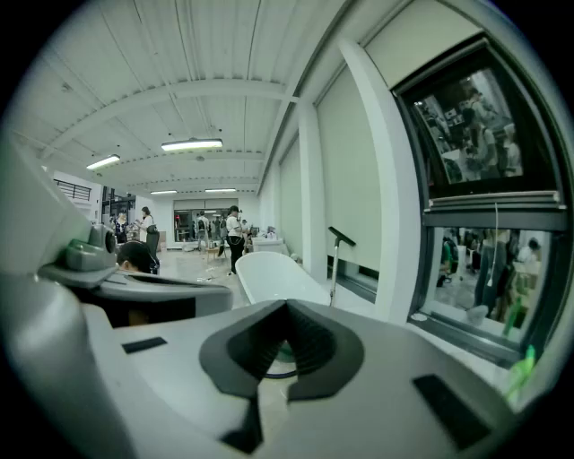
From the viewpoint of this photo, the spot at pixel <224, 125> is 7ft away.
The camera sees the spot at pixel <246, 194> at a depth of 16ft.
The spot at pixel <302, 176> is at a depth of 5ft.
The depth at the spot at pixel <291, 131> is 6ft.
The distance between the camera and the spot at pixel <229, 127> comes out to 7ft.
